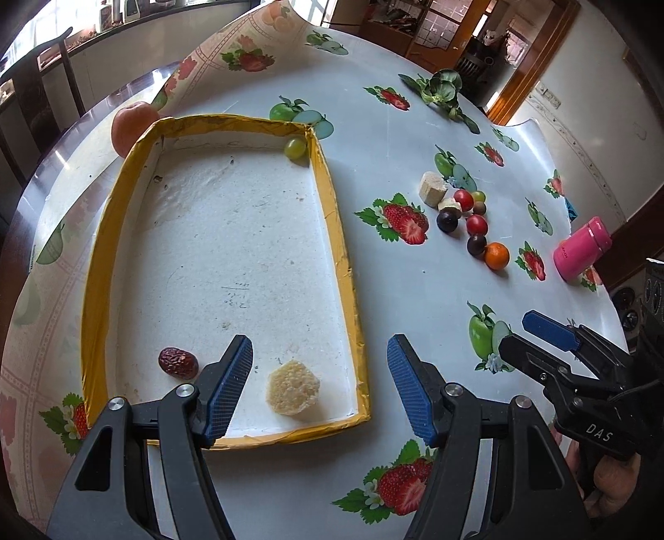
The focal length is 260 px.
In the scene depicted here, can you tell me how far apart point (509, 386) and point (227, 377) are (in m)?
0.28

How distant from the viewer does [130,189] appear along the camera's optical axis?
0.18m

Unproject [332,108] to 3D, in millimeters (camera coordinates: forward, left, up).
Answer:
(322, -19, 243)

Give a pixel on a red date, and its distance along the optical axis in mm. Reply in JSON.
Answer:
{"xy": [178, 362], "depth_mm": 143}

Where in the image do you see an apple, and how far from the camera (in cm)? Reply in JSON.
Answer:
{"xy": [134, 124], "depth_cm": 19.6}

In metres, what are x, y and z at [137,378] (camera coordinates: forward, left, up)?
(0.142, 0.135, -0.078)

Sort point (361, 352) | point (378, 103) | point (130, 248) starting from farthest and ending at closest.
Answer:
1. point (378, 103)
2. point (130, 248)
3. point (361, 352)

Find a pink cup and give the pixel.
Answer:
(581,249)

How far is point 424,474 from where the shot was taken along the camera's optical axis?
150mm

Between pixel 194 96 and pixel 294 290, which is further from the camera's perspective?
pixel 194 96

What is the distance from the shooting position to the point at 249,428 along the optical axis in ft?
0.49

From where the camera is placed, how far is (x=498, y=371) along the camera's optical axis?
204 millimetres

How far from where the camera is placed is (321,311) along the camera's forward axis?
201mm

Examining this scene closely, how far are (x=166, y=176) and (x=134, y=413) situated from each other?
0.793ft

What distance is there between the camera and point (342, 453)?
6.02 inches

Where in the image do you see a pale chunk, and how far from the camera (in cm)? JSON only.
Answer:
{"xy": [292, 387], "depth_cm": 14.0}

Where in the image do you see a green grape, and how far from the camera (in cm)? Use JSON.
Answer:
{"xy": [296, 148], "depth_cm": 25.9}

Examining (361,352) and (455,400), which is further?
(361,352)

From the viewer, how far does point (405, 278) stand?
23.8 cm

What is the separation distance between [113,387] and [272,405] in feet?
0.40

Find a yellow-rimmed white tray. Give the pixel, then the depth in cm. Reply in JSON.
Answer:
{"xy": [338, 232], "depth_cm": 19.8}

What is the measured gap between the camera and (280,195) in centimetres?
24.6

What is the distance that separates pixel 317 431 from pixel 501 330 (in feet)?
0.76
